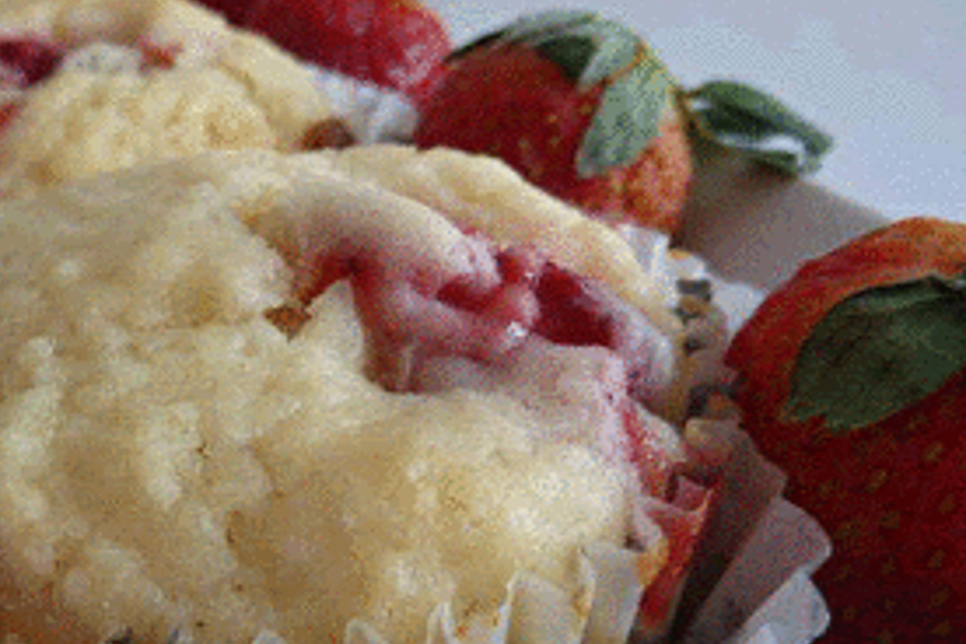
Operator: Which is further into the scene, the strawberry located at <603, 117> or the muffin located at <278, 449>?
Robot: the strawberry
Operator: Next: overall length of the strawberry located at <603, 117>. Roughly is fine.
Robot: about 4cm
